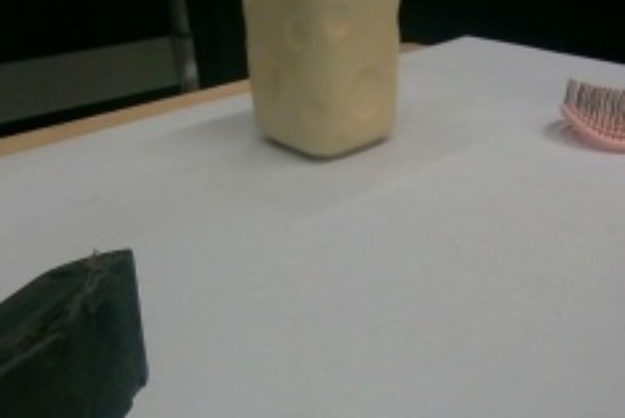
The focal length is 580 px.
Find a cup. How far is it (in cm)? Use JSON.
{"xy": [320, 6], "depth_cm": 33.0}
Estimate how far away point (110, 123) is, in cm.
50.7
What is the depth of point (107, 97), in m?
1.737
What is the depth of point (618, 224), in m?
0.319
